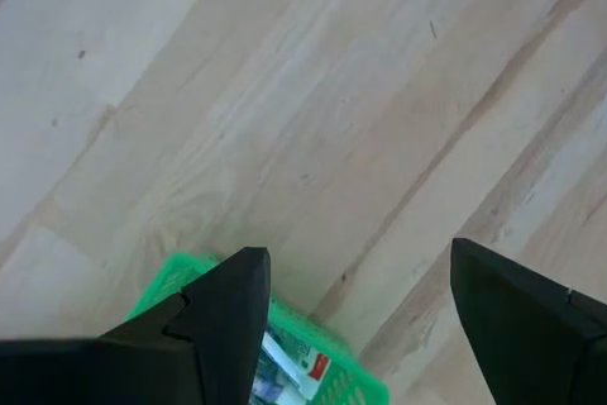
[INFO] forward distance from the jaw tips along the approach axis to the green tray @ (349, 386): 4.0 in.
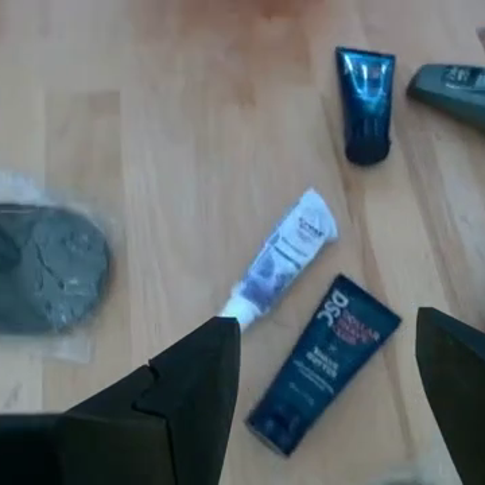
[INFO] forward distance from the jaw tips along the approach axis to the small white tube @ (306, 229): 5.9 in.
